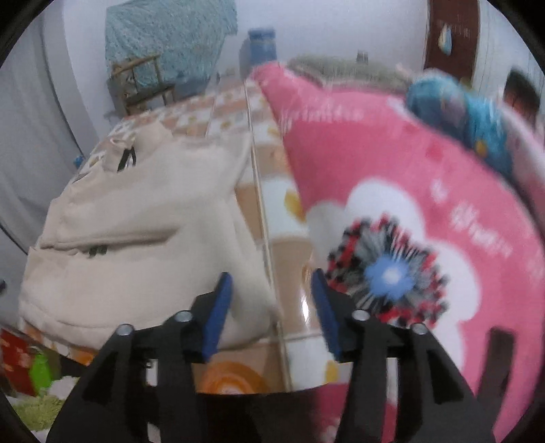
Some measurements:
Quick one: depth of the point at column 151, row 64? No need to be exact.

Around 132 centimeters.

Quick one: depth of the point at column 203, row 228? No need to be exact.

Around 21 centimeters.

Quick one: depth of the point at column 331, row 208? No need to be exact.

Around 23 centimeters.

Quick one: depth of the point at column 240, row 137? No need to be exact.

Around 35 centimeters.

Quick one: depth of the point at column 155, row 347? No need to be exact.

Around 6 centimeters.

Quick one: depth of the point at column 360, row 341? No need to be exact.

Around 6 centimeters.

